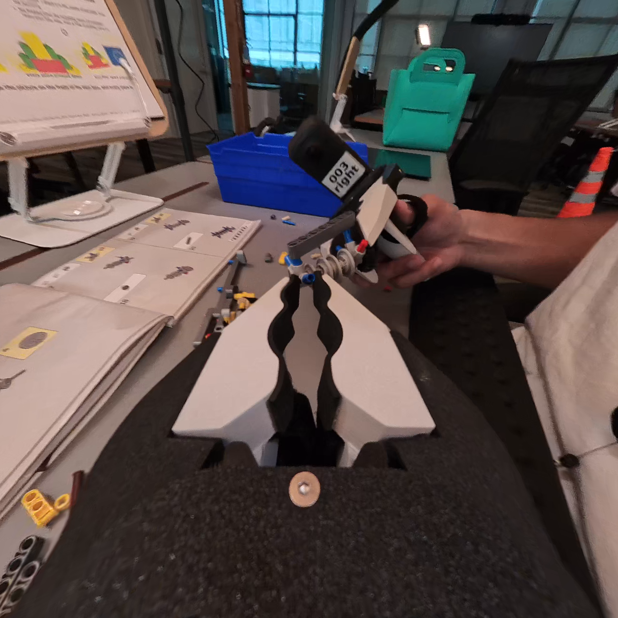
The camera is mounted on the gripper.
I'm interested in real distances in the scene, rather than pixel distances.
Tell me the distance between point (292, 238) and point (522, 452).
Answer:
38.4 cm
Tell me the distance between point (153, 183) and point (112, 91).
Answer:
23.2 cm
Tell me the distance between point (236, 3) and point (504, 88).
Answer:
382.1 cm
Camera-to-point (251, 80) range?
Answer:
484.3 cm
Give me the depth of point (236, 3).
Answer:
310.6 cm
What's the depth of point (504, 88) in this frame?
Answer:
105.4 cm
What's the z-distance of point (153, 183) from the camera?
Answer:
60.9 cm
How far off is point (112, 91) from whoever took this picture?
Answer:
39.0 cm
